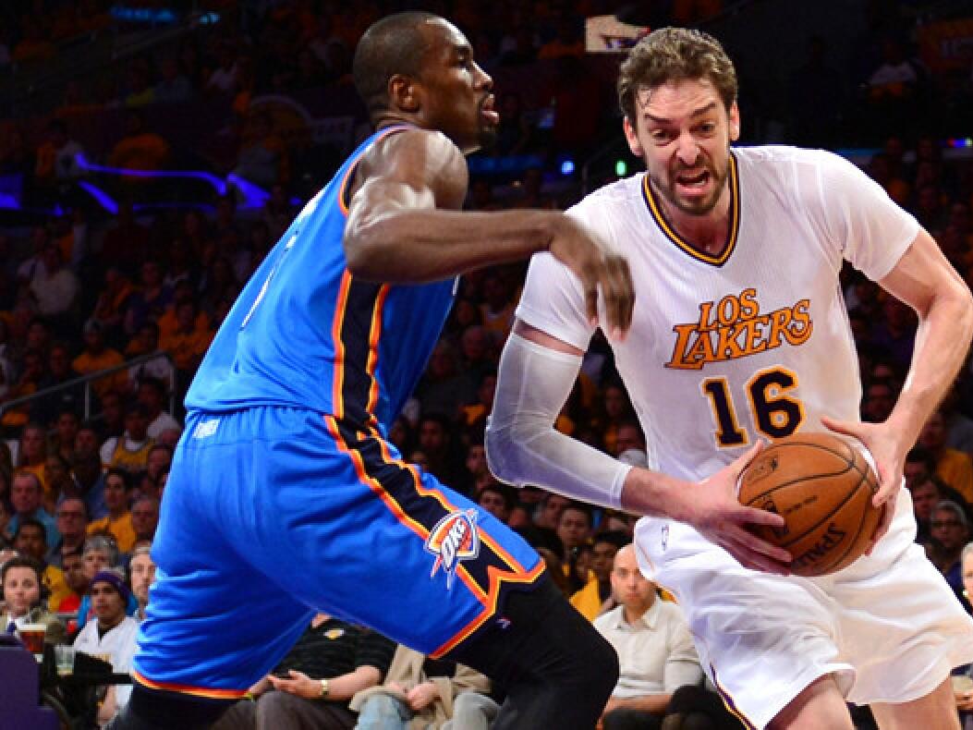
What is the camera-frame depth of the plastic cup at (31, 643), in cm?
785.2
